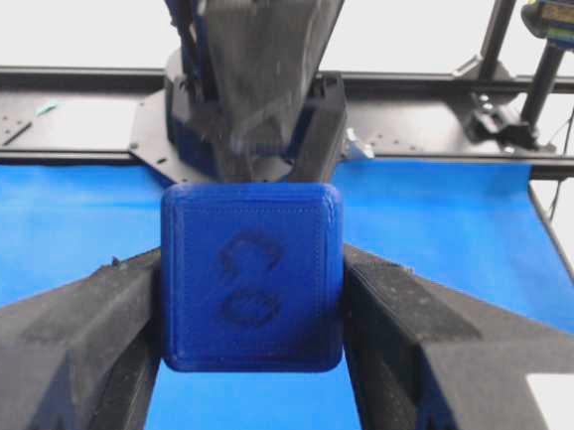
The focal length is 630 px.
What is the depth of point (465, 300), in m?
0.11
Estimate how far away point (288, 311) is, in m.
0.14
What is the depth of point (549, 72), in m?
0.69
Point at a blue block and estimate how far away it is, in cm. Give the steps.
Pixel: (251, 274)
Edge pixels: (252, 184), (252, 371)
Span in the image = 371 - 184 = 187 px
True span: about 4.3 cm
Depth = focal length * true span / span in the image = 630 * 4.3 / 187 = 14.5 cm
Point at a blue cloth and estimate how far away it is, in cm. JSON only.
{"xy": [28, 238], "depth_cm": 58.7}
